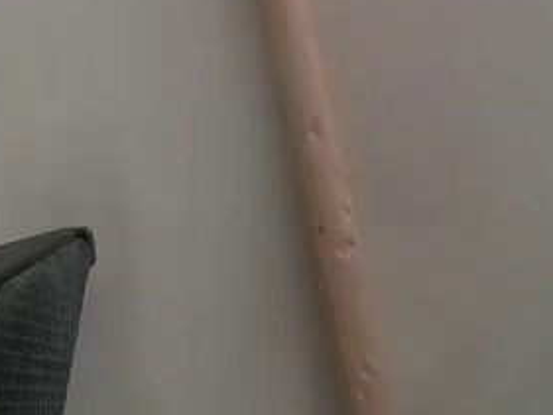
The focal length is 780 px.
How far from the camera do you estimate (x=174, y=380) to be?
4.25 inches

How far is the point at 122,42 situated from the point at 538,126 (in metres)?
0.07

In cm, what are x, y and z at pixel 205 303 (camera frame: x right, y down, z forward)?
(-1.0, 1.4, 11.1)

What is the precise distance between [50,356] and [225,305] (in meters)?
0.03

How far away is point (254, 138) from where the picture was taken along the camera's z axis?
4.53 inches

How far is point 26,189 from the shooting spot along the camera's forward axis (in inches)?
4.33

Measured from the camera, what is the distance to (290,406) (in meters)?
0.11

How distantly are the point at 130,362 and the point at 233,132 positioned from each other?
0.04 meters

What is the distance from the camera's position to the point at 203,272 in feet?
0.36

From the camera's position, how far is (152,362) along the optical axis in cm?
10.8

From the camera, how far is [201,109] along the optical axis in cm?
11.5

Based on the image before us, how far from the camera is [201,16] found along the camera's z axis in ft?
0.38

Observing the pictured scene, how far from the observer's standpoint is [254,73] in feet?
0.38

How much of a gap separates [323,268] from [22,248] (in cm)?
4.4

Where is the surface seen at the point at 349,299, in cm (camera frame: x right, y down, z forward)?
(1.0, 1.3, 11.2)

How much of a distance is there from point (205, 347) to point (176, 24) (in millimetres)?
48

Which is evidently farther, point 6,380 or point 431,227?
point 431,227

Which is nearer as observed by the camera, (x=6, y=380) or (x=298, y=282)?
(x=6, y=380)

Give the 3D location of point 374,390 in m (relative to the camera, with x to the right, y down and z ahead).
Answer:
(0.014, 0.026, 0.110)

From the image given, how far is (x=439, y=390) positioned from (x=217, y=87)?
2.14 inches
